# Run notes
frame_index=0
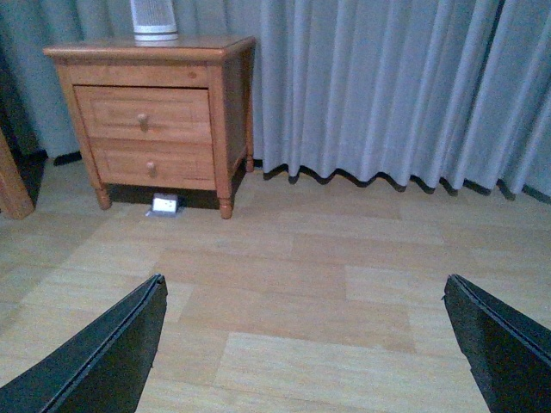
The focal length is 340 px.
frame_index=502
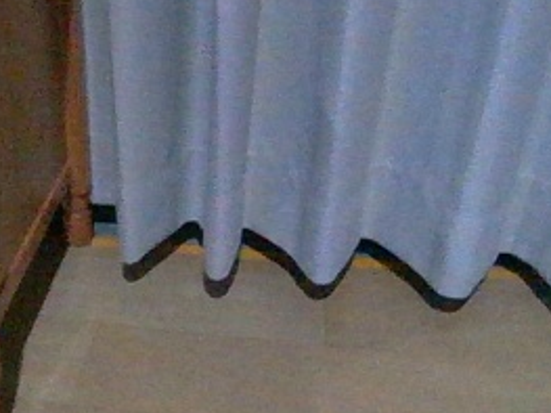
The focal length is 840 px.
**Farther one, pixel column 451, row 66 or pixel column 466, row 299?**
Pixel column 466, row 299

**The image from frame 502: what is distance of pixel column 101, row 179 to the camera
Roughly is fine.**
994 millimeters

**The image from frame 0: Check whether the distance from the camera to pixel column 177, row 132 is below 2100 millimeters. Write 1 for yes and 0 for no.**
1

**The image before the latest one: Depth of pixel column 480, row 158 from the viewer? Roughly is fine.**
1153 millimeters

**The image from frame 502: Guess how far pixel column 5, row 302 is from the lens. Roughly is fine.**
699 millimeters

